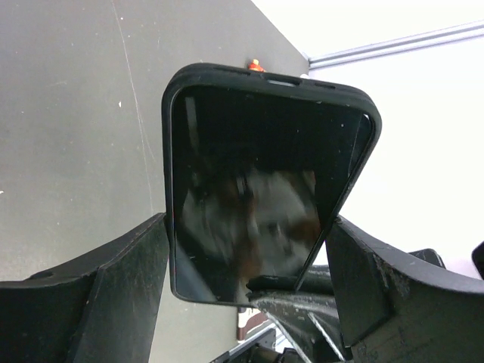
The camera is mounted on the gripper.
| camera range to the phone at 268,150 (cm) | 10.4 |
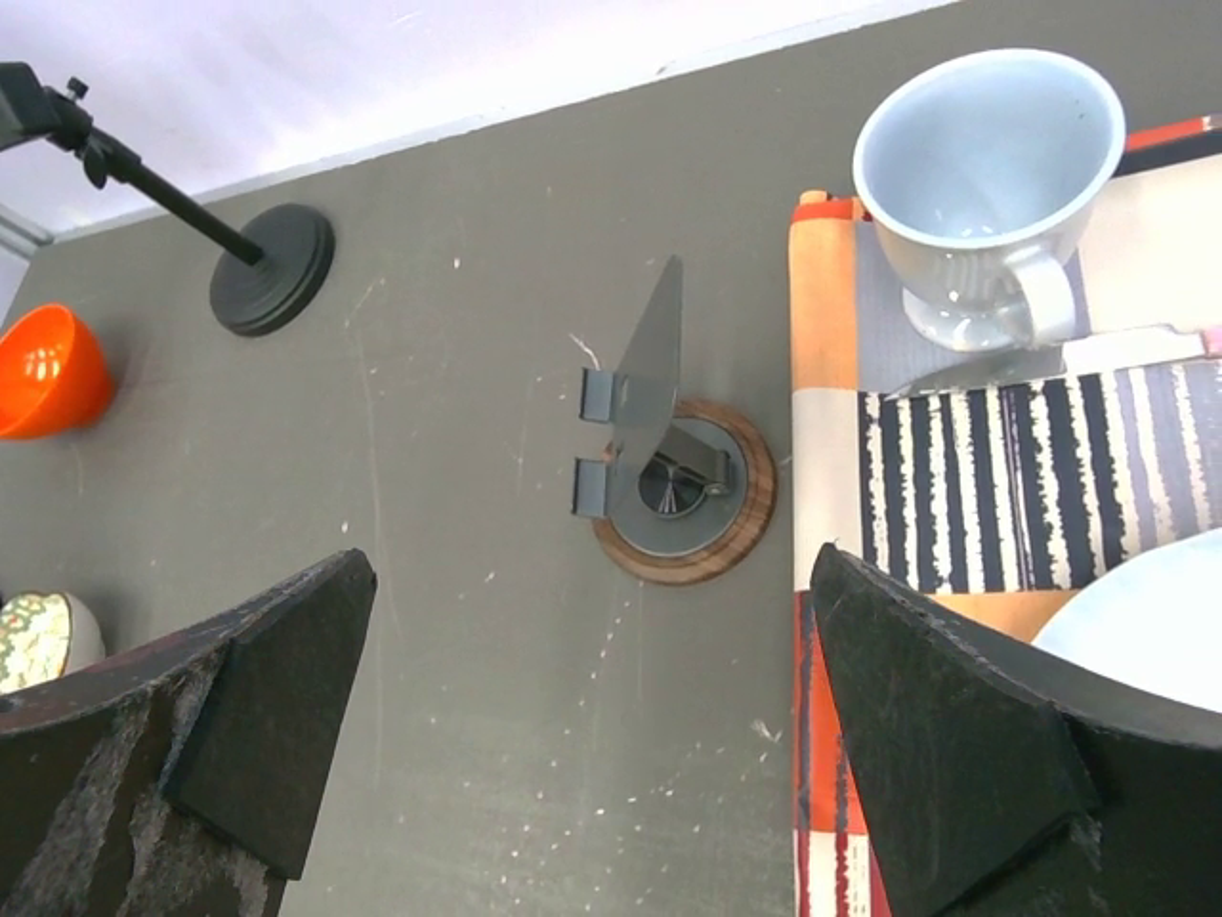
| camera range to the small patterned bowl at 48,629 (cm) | 47.3 |
